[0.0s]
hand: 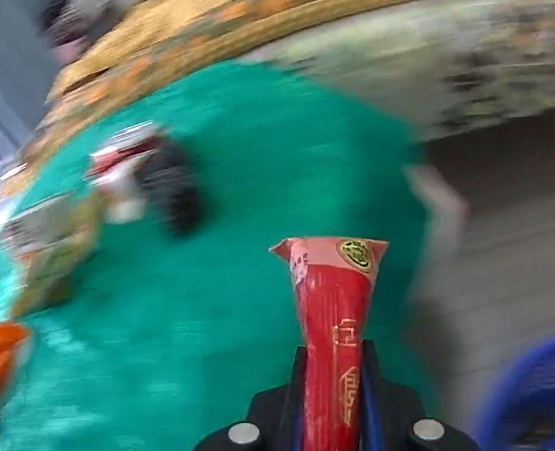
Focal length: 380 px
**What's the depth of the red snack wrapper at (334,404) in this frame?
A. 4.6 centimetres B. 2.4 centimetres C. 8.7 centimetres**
C

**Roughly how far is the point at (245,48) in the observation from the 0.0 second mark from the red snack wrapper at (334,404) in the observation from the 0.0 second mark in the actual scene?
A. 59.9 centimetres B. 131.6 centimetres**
A

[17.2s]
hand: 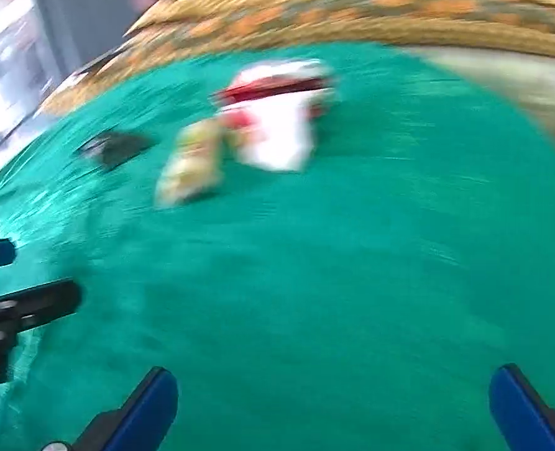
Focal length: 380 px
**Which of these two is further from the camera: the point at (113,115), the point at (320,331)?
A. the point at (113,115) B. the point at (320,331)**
A

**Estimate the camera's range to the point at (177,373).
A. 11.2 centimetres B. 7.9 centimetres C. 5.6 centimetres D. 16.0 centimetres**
D

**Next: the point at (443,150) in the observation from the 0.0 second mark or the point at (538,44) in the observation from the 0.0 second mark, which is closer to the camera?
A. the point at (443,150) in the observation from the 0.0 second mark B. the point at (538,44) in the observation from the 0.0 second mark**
B

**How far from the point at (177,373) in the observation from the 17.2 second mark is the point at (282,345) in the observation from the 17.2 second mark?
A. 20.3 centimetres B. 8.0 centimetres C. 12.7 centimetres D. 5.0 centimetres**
D

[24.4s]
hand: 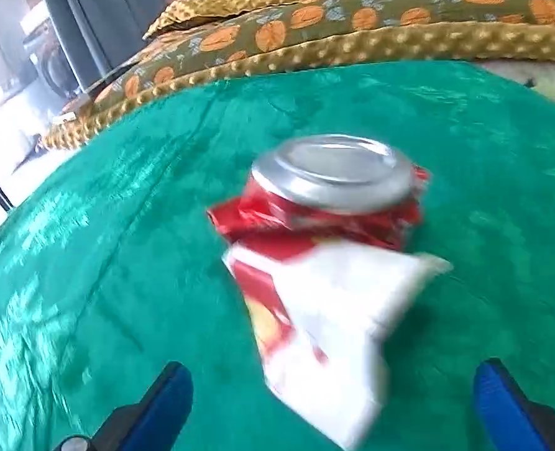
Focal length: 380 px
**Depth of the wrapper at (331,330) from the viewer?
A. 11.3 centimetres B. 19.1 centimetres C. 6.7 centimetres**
A

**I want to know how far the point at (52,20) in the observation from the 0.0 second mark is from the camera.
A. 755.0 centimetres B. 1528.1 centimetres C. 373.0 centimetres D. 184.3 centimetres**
D

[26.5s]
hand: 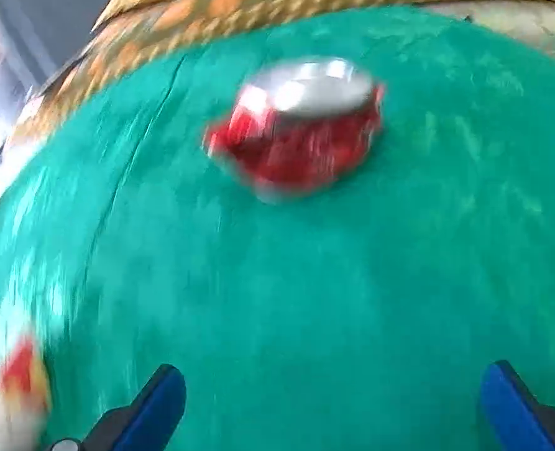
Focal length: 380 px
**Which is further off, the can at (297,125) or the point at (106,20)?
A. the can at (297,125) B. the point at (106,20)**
B

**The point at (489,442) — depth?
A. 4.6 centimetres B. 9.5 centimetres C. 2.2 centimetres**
B

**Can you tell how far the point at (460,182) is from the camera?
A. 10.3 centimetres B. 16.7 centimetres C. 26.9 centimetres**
B

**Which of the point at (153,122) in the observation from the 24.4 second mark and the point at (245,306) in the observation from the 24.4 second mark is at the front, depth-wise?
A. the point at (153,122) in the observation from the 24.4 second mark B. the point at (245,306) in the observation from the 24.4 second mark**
B

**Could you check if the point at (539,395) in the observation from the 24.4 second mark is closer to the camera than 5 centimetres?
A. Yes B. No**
B

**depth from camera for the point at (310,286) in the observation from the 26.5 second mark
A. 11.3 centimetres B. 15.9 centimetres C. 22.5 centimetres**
B

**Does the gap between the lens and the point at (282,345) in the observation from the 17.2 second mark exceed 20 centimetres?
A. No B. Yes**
A

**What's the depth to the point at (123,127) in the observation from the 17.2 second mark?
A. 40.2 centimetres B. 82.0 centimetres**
A

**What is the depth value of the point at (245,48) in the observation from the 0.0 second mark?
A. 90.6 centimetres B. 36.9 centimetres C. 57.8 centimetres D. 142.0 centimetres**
C

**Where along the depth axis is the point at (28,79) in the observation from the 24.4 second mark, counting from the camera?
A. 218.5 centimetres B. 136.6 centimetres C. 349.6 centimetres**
A

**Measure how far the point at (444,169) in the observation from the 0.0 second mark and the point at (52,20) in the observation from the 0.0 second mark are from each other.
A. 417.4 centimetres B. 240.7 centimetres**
B

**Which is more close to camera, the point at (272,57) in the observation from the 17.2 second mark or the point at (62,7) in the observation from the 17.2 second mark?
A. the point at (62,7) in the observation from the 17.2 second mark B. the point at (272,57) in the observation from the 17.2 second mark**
B

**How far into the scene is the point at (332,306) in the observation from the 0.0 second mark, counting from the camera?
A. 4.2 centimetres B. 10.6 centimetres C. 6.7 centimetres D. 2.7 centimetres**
B

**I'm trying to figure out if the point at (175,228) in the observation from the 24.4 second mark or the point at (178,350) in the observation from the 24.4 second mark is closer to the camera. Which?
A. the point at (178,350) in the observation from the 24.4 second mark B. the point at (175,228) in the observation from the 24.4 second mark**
A

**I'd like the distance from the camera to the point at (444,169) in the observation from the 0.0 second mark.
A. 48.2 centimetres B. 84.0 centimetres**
B

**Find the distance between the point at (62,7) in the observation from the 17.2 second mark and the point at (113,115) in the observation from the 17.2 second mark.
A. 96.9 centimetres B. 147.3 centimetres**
B

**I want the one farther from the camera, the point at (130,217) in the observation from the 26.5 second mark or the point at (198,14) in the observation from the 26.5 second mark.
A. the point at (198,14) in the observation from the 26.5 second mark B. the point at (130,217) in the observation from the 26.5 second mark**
A

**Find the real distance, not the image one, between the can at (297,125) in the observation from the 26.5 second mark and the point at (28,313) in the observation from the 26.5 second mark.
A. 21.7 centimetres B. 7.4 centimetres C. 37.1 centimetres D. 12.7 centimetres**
A

